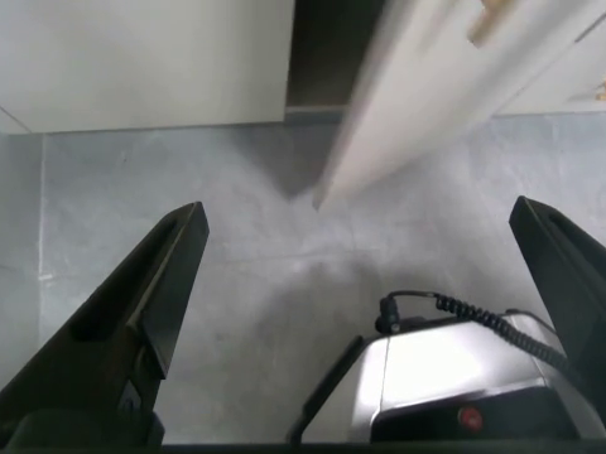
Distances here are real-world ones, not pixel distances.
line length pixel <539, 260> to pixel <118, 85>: 532 mm.
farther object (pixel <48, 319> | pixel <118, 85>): Pixel <48, 319>.
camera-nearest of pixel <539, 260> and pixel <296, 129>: Pixel <539, 260>.
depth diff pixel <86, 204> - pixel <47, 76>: 239 mm.
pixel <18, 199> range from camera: 661 mm.
